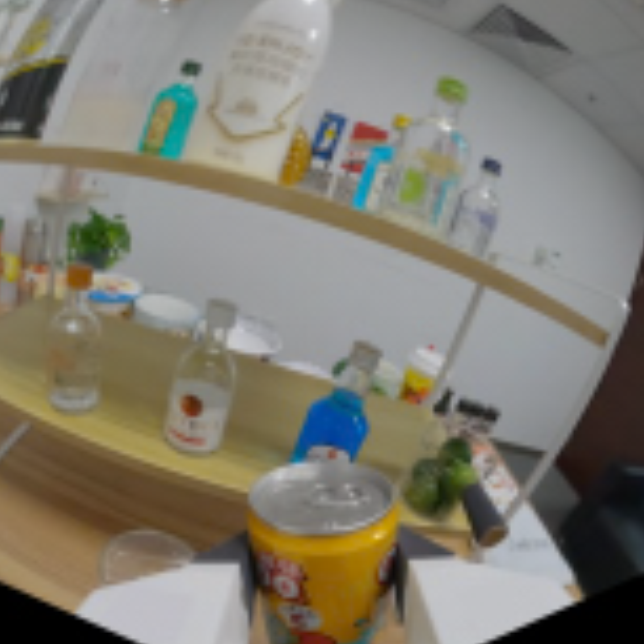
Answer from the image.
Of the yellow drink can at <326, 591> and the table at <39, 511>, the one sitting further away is the table.
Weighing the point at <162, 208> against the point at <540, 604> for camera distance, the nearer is the point at <540, 604>.
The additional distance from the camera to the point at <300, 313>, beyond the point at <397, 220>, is 74.9 inches.
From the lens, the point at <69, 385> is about 7.5 inches away.
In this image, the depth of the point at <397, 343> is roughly 85.1 inches.
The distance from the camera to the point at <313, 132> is 70.7 inches.
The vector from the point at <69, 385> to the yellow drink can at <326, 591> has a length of 7.7 inches.
